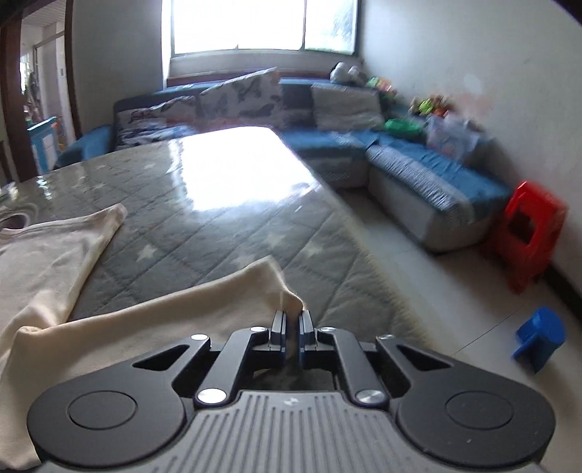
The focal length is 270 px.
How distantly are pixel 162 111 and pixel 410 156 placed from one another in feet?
5.539

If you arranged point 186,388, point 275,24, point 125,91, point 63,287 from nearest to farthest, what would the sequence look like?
point 186,388 → point 63,287 → point 125,91 → point 275,24

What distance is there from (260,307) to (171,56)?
9.568 ft

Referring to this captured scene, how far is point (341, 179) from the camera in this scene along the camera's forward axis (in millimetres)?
1687

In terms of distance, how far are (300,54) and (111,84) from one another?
1883mm

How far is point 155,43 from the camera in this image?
56.31 inches

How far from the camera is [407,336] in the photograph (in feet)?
0.582

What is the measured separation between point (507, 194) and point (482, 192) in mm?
236

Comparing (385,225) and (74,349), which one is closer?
(74,349)

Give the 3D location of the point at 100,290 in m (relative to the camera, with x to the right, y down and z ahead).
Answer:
(-0.170, 0.034, 0.198)

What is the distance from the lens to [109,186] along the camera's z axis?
369mm

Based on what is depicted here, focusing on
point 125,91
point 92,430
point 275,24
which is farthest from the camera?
point 275,24

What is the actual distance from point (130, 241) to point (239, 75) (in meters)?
2.367

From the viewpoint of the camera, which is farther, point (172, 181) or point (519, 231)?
point (519, 231)

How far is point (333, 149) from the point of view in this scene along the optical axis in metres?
1.571

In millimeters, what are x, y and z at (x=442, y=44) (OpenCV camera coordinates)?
(1194, -1644, 1414)

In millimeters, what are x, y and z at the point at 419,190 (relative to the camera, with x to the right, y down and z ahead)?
(657, -320, 1258)

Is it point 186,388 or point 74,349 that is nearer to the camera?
point 186,388

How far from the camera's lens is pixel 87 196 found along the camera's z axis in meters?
0.344

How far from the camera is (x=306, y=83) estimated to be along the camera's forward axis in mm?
1881

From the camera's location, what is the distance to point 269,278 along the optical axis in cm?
17.1

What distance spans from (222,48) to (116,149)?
5.360 feet

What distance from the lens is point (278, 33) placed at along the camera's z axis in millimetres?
2184
